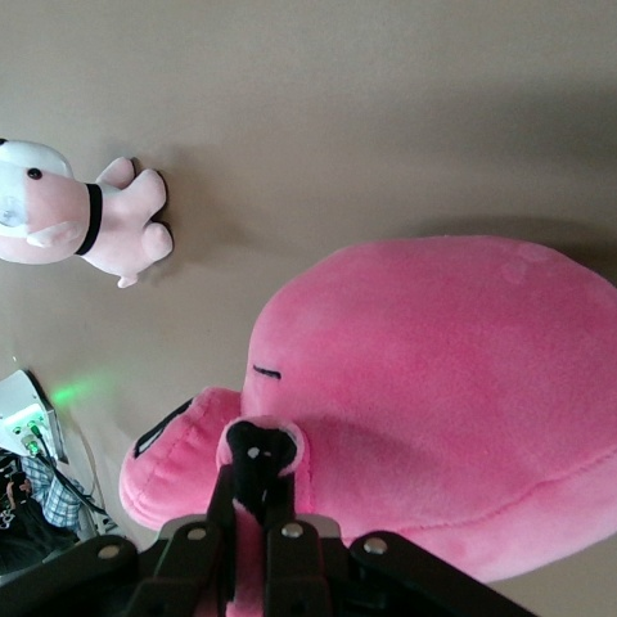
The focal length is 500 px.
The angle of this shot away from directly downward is 48°.
